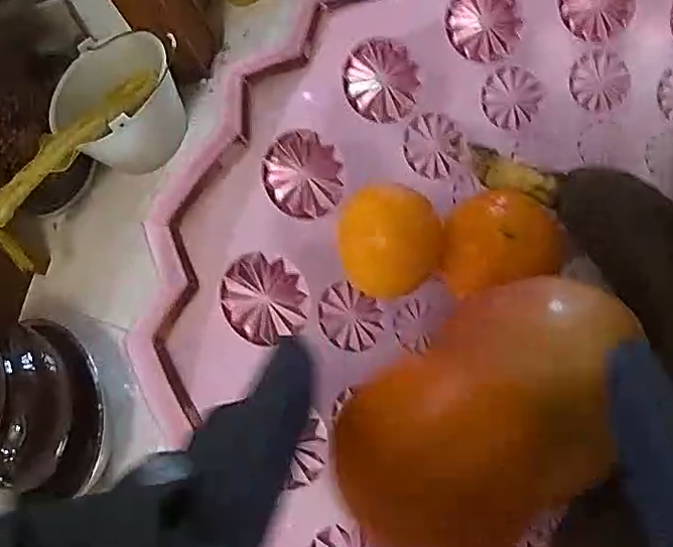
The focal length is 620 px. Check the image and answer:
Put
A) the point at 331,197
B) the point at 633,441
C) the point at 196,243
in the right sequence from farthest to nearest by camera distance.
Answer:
the point at 331,197 → the point at 196,243 → the point at 633,441

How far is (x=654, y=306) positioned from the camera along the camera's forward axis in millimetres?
168

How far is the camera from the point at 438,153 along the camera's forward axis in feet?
0.69

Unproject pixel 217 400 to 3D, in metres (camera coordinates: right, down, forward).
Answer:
(-0.033, 0.035, 0.167)

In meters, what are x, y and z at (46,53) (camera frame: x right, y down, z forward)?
(-0.606, -0.415, 1.106)

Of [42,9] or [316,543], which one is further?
[42,9]

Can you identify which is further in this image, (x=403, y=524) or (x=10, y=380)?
(x=10, y=380)

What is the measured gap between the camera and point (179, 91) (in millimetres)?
1242

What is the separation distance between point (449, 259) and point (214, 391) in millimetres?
80

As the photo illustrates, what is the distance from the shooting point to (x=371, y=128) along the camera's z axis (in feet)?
0.67

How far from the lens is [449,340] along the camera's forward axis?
0.15 metres

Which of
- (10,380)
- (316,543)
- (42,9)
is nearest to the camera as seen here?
(316,543)

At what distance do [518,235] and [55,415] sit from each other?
912mm

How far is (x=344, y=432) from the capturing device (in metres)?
0.12

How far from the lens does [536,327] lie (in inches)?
5.41

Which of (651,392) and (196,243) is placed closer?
(651,392)

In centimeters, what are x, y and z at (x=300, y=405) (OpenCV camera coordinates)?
(-0.6, 2.2, 10.4)

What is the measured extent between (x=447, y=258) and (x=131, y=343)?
3.76 inches

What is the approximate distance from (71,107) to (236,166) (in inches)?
42.65

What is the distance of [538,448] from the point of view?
0.387ft

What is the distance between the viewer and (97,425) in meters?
0.96

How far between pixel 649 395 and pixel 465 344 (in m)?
0.06

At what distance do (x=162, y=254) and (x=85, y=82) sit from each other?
3.656 ft
